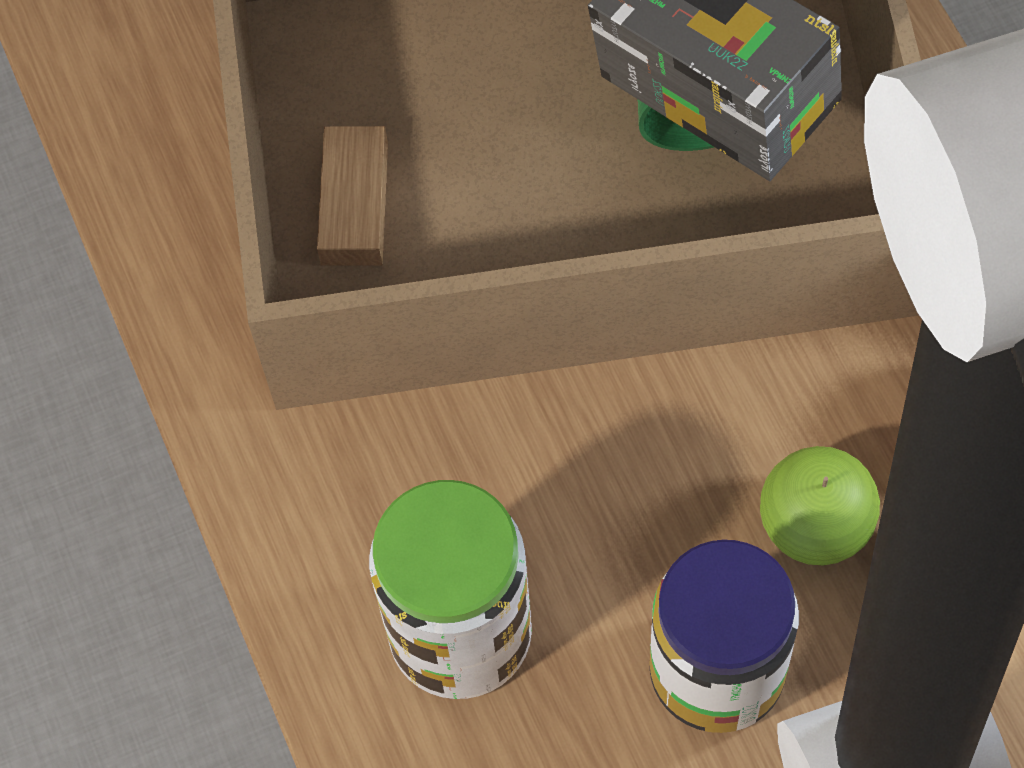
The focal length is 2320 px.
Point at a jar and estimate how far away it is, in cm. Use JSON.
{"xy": [722, 635], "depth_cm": 119.8}
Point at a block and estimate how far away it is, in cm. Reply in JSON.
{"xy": [352, 196], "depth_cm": 141.6}
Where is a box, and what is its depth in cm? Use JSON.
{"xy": [725, 70], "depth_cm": 128.3}
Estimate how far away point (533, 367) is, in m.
1.386
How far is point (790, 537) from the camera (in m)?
1.295
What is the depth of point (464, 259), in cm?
142.1
